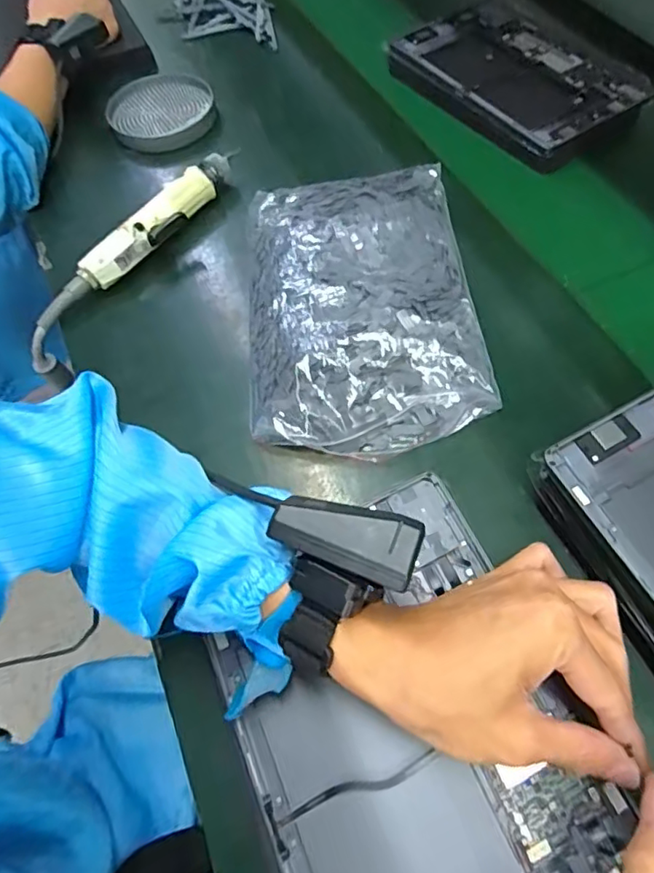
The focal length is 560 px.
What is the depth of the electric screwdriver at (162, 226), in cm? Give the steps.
Opposite edges: (86, 280), (236, 152)
Physical size across the line of sight ~ 18.4 cm
Apparent size = sqrt((236 - 86)**2 + (280 - 152)**2) = 197 px
Distance from the camera = focal length * physical size / apparent size = 560 * 18.4 / 197 = 52.3 cm
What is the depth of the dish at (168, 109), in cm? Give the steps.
Opposite edges: (105, 114), (217, 114)
Physical size across the line of sight ~ 12.4 cm
Apparent size = 217 - 105 = 112 px
Distance from the camera = focal length * physical size / apparent size = 560 * 12.4 / 112 = 62.0 cm
